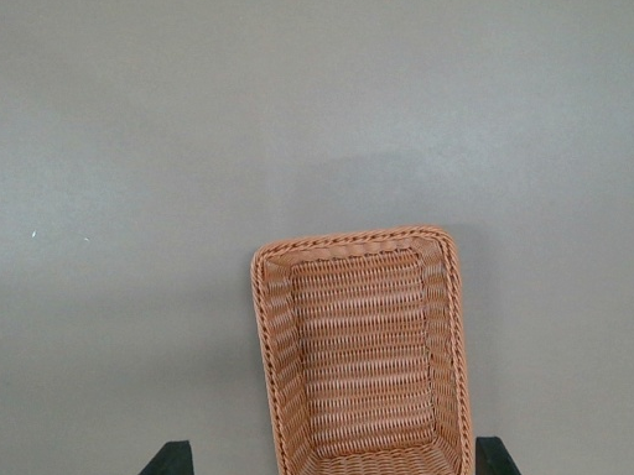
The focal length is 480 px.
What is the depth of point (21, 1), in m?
0.582
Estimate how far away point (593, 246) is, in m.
0.615
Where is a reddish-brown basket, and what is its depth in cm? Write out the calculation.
Pixel: (359, 323)
Endpoints: (266, 376), (463, 355)
Apparent size = √((463 − 266)² + (376 − 355)²) = 198 px
Actual size ≈ 24.1 cm
Depth = focal length × actual size / apparent size = 480 × 24.1 / 198 = 58.4 cm
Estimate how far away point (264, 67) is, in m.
0.589
